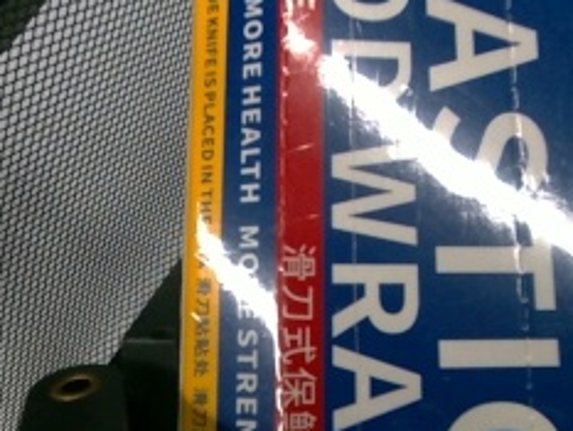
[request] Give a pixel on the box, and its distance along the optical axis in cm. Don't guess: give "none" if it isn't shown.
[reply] (409,254), 7.5 cm
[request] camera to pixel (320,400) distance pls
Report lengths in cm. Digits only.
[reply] 7.2
